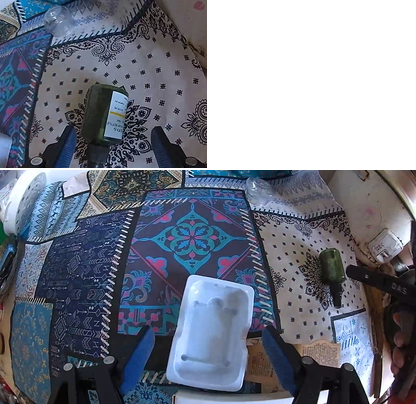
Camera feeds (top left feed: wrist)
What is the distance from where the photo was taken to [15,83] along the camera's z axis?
0.837ft

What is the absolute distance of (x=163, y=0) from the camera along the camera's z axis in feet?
0.431

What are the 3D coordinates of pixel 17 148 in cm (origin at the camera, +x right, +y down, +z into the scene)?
(-12.7, 9.2, 19.6)

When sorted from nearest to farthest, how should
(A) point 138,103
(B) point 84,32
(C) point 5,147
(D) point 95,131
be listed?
(D) point 95,131
(A) point 138,103
(C) point 5,147
(B) point 84,32

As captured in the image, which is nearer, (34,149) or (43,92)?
(34,149)

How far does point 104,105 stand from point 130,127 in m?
0.043

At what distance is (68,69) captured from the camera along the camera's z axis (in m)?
0.225

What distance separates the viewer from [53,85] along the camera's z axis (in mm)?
221

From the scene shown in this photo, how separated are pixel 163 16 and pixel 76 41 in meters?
0.147

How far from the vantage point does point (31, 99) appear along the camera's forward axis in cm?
22.5

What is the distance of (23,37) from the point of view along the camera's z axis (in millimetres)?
314

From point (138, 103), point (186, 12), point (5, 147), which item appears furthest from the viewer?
point (5, 147)

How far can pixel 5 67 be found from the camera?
0.948 ft

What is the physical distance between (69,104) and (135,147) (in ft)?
0.317

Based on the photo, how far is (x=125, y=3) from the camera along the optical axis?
0.585 feet

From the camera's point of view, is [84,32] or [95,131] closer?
[95,131]

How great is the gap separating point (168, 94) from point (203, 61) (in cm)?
5.1

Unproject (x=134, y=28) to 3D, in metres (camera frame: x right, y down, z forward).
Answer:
(0.040, -0.072, 0.199)

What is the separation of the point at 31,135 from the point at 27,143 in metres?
0.013

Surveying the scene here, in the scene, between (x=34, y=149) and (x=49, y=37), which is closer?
(x=34, y=149)

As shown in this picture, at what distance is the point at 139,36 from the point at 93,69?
7.4 centimetres

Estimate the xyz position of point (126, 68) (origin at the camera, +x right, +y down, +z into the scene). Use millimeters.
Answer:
(28, -19, 195)

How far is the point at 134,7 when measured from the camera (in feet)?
0.566
